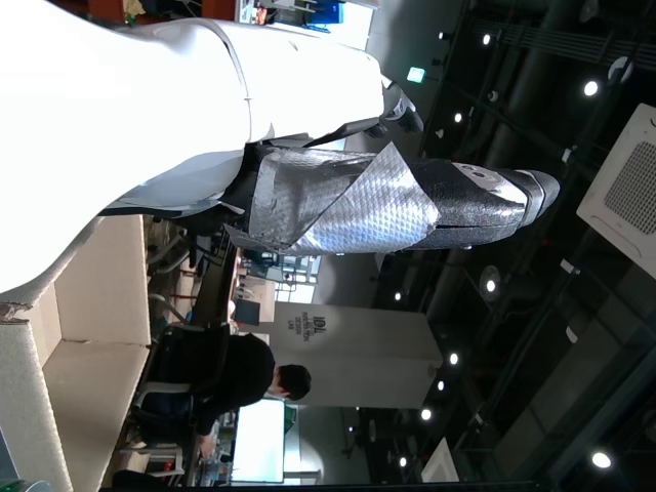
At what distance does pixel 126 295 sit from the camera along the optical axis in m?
0.430

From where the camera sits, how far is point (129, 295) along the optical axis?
1.413 feet
